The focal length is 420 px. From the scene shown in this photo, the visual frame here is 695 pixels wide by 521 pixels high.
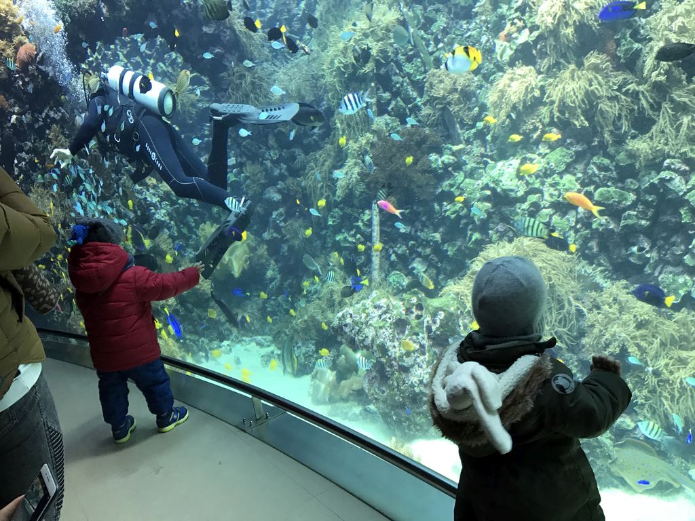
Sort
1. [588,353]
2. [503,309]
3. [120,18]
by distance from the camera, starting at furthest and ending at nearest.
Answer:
1. [120,18]
2. [588,353]
3. [503,309]

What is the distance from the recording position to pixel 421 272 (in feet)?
21.4

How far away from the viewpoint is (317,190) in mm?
7324

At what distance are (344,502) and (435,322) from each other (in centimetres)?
390

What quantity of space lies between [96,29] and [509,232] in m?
6.81

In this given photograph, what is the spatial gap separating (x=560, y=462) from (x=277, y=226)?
6.92 m

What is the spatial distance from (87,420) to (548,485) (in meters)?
3.29

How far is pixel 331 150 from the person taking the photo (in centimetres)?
726

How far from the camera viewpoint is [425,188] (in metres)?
6.46

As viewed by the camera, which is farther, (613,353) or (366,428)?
(366,428)

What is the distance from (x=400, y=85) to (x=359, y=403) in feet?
16.9

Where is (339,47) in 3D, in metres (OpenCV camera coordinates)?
(-0.13, -3.66, 7.16)

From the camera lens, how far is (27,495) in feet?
2.96

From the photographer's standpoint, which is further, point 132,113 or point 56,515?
point 132,113

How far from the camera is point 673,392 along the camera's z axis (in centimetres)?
476

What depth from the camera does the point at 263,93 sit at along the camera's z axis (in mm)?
7344

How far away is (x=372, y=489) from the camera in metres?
2.03

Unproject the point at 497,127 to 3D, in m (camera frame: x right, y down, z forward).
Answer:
(2.28, -2.02, 6.34)

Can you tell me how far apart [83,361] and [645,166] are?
674 centimetres

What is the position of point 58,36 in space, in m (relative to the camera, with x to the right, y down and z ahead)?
(-4.12, -3.20, 5.95)

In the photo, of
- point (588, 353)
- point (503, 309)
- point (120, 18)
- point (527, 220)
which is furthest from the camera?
point (120, 18)

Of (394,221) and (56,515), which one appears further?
(394,221)

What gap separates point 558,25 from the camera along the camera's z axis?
5.64 m
